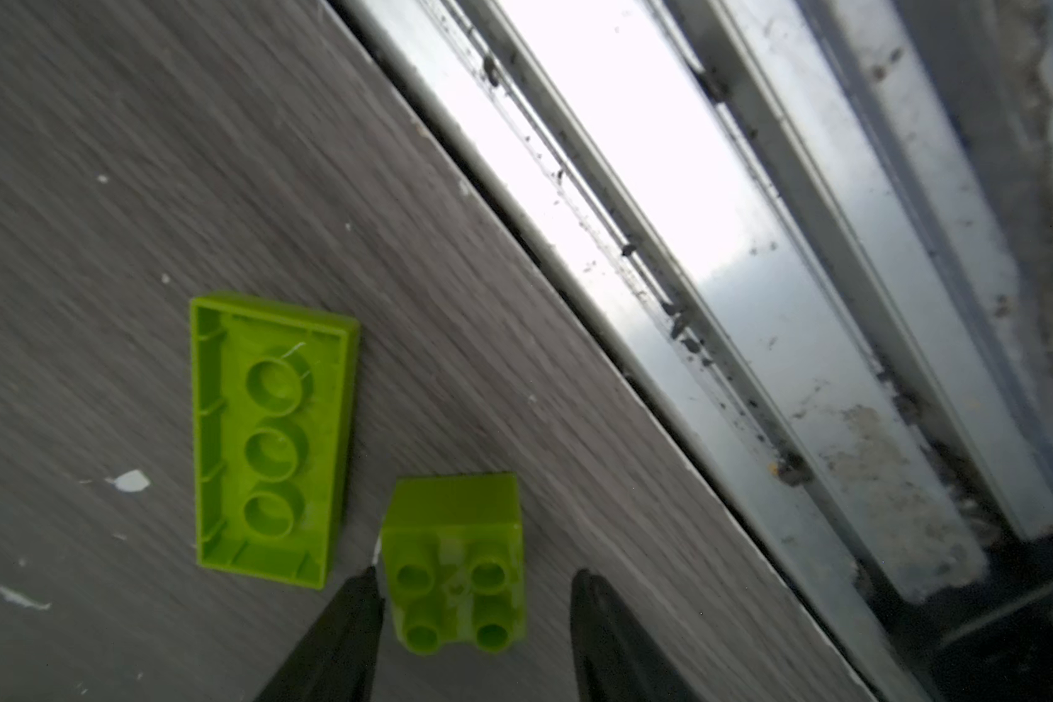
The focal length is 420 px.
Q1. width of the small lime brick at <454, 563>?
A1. Approximately 3.2 cm.

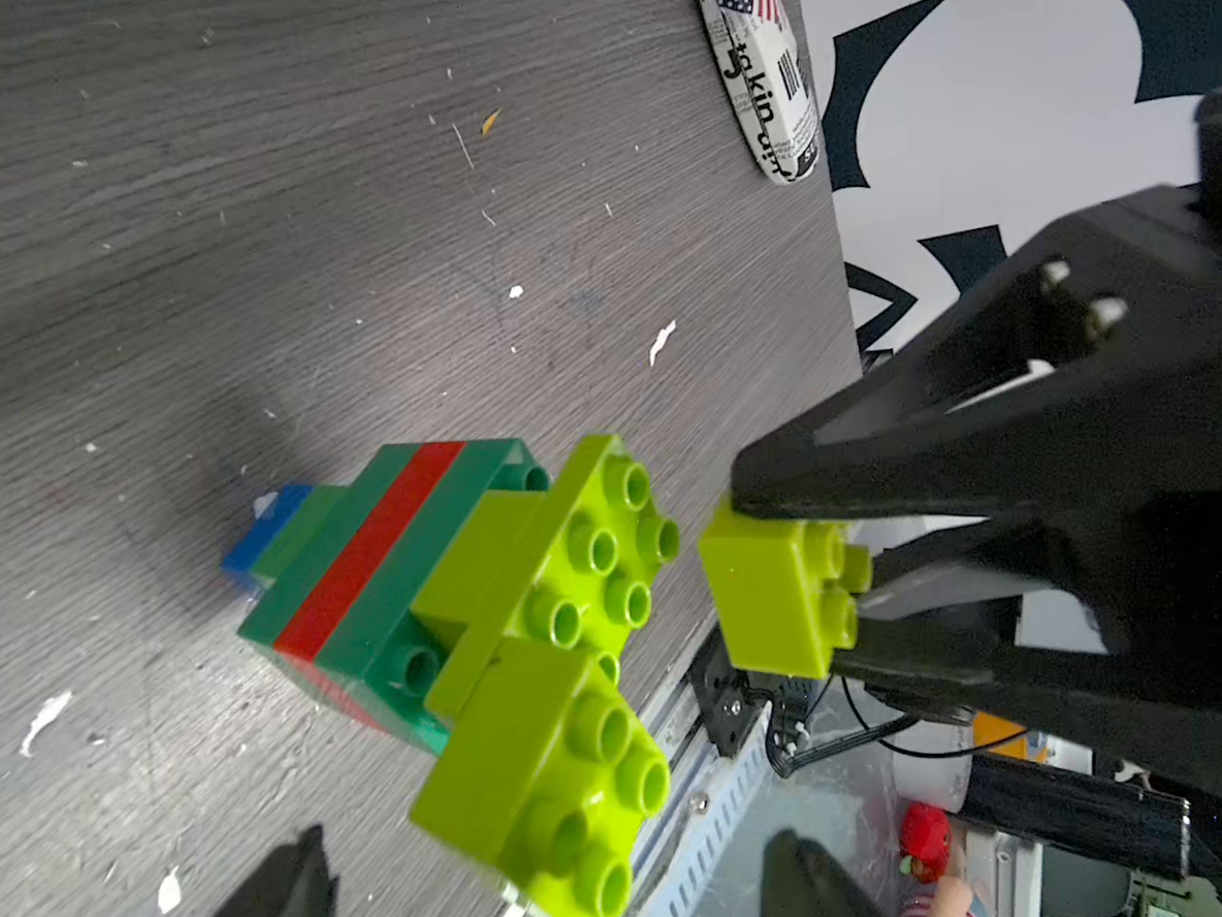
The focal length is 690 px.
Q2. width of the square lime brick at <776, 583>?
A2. Approximately 2.8 cm.

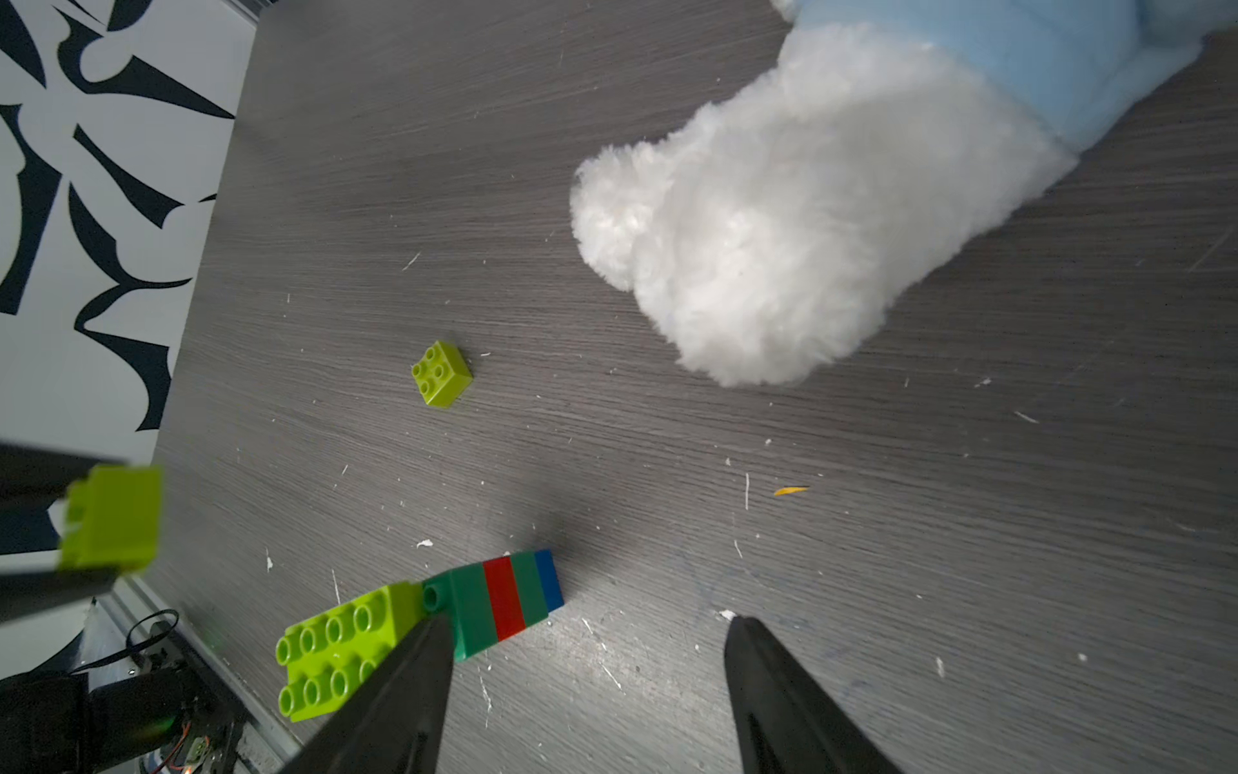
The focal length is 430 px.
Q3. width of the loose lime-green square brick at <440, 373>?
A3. Approximately 4.1 cm.

